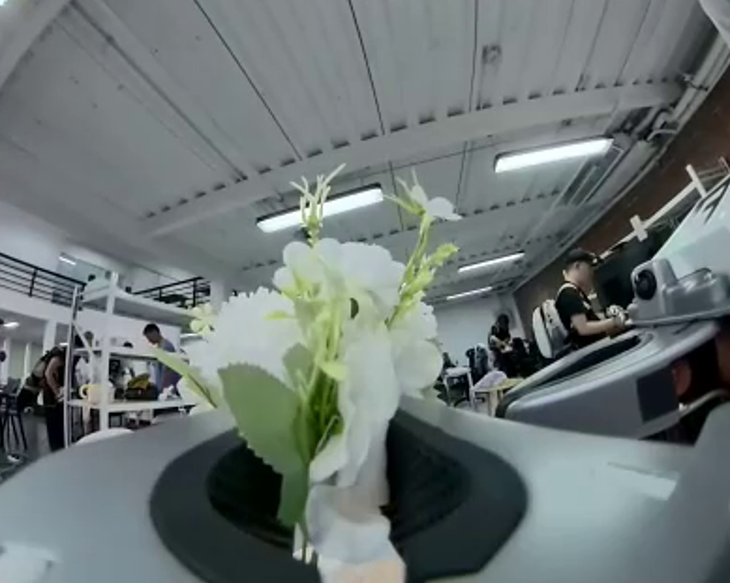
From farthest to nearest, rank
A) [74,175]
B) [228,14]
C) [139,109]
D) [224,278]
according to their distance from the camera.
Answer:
[224,278] > [74,175] > [139,109] > [228,14]

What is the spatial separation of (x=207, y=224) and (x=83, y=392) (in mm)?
2117

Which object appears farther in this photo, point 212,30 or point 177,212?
point 177,212

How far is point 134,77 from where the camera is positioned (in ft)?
3.60

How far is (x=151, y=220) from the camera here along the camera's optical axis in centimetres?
245.5

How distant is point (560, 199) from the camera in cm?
342.2

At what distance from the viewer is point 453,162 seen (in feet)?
8.57

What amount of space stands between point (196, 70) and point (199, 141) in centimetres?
62.5

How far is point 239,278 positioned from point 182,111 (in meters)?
3.02

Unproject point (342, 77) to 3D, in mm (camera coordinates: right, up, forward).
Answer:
(-120, 1382, 1537)

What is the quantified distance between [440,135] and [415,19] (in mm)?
919

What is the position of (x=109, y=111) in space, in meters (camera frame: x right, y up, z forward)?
(-1.711, 1.186, 1.240)

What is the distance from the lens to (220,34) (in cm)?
106.0

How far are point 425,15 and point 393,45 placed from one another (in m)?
0.27

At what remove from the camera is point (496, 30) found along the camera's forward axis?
1.31 meters

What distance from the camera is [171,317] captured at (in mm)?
2498

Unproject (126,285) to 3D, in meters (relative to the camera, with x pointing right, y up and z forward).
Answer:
(-5.848, -0.005, 5.663)

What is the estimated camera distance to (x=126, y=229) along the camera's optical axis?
2288 millimetres

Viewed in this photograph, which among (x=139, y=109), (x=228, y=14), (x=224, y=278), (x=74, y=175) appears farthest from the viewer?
(x=224, y=278)

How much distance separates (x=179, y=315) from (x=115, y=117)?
6.123 ft

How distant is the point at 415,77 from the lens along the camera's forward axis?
1.62m

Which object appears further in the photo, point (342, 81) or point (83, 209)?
point (83, 209)

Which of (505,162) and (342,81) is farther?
(505,162)
